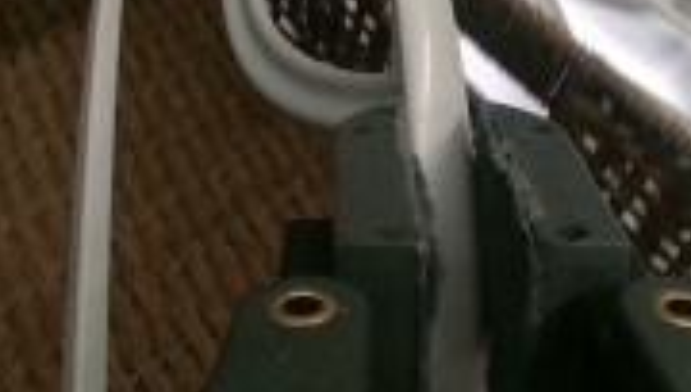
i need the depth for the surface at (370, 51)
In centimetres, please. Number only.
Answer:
34.0
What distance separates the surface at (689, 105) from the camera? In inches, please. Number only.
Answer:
16.1
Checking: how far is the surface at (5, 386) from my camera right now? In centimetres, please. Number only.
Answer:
29.6
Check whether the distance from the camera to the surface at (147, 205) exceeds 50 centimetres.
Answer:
no
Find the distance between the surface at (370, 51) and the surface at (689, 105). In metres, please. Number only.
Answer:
0.177
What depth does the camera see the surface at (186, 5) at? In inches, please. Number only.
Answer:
15.6
